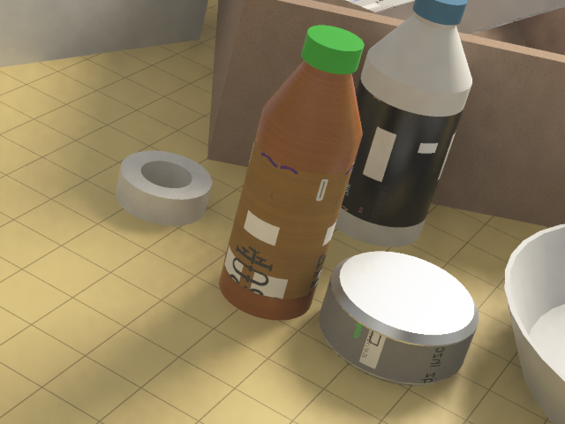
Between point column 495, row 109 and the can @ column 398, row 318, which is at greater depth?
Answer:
Point column 495, row 109
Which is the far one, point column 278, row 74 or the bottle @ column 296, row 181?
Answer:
Point column 278, row 74
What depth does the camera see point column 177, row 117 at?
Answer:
About 88.9cm
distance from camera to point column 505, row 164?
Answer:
About 85.4cm
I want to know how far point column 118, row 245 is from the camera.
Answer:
About 73.6cm
